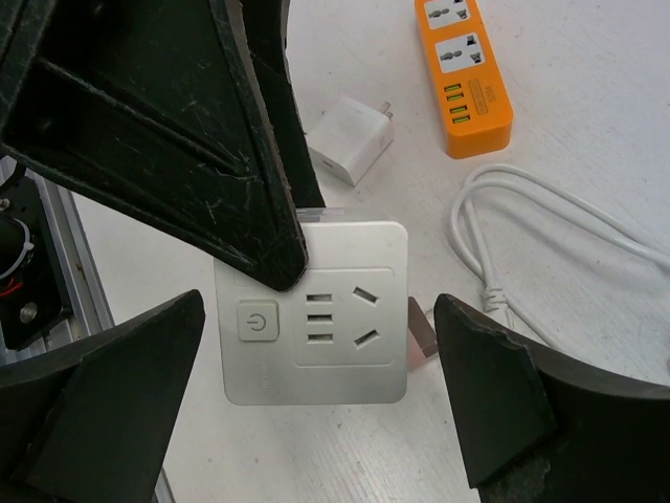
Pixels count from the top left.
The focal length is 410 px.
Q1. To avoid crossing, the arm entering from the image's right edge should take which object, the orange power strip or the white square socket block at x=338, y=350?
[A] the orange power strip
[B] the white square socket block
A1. A

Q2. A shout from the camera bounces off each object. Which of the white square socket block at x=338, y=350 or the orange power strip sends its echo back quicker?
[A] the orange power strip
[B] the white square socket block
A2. B

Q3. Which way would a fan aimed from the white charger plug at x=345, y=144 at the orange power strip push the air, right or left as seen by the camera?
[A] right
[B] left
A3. A

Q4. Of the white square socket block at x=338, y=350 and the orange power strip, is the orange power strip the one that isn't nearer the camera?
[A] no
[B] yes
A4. B

